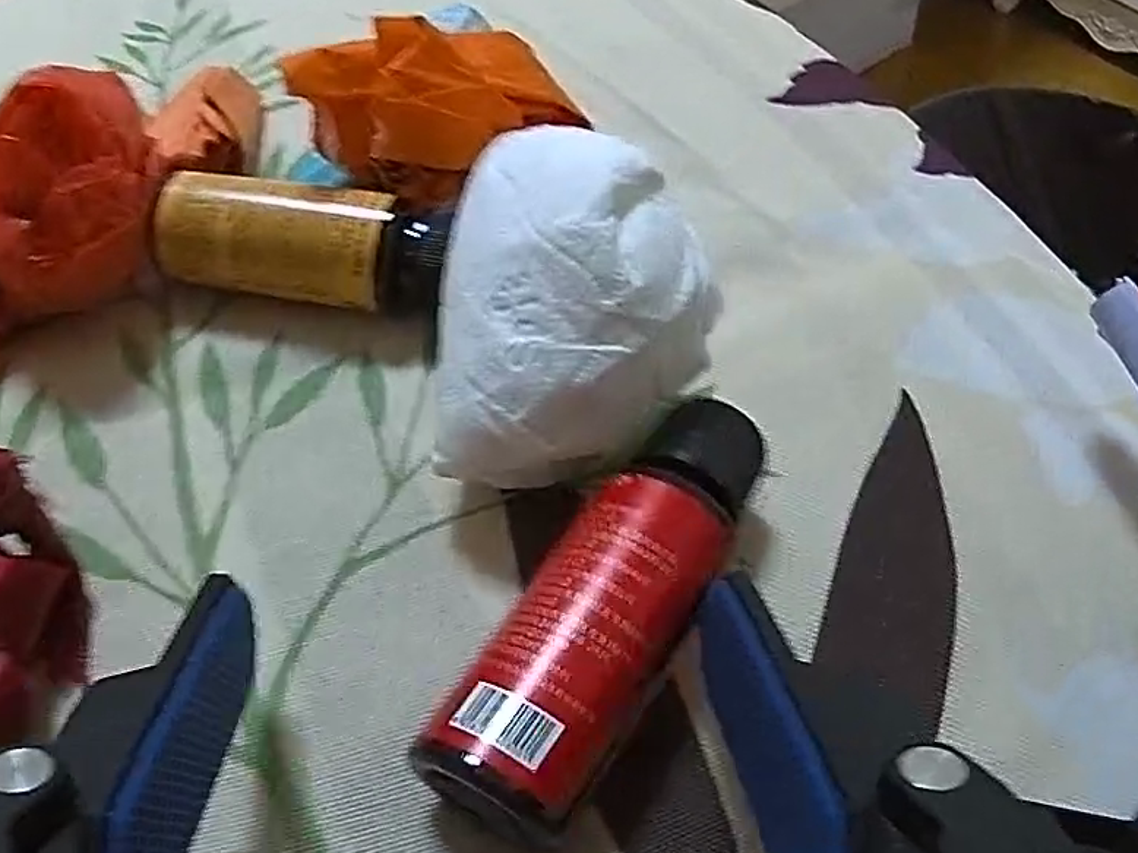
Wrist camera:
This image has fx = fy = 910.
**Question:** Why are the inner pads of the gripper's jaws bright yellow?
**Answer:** The inner pads of the gripper's jaws are blue, not yellow.

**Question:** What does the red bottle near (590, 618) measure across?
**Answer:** My estimate is 2.2 centimetres.

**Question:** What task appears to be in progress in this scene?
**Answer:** The gripper appears to be positioned to grasp the red bottle lying on the table.

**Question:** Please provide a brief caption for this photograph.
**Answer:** Gripper above a cluttered tabletop

